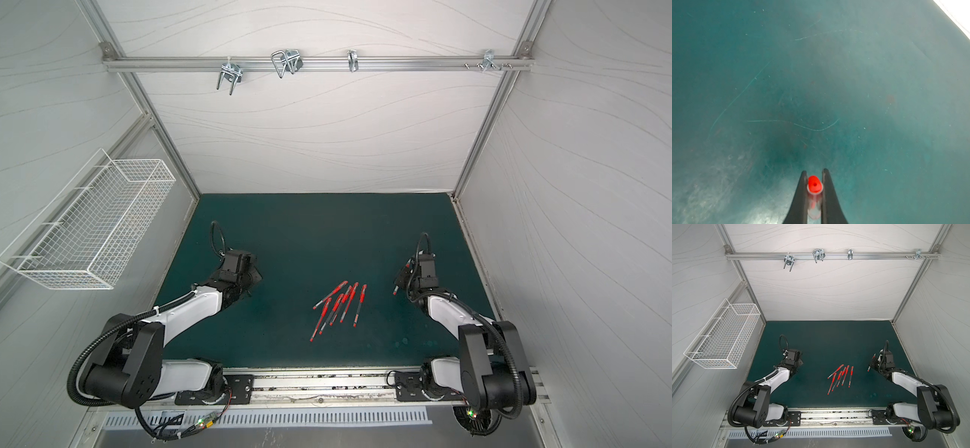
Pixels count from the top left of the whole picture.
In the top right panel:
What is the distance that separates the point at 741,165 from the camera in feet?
0.38

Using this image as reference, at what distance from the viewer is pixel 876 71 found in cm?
19.6

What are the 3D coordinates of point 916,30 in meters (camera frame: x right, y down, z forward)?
(0.183, -0.147, 0.249)

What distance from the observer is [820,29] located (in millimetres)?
168

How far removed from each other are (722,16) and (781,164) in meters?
0.16

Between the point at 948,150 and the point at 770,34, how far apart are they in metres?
0.33

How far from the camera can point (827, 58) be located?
0.546 feet

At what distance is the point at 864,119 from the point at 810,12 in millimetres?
155

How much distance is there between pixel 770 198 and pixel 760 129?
64 mm

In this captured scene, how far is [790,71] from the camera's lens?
14.5cm

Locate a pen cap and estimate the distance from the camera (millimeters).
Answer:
(814,185), 78 millimeters

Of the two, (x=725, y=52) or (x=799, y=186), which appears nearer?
(x=799, y=186)

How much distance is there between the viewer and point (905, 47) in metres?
0.23

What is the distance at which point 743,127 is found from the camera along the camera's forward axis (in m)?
0.12

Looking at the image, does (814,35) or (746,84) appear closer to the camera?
(746,84)

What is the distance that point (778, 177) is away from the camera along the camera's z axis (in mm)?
126

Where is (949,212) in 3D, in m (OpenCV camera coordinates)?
(0.198, 0.145, 0.213)

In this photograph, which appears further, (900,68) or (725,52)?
(900,68)
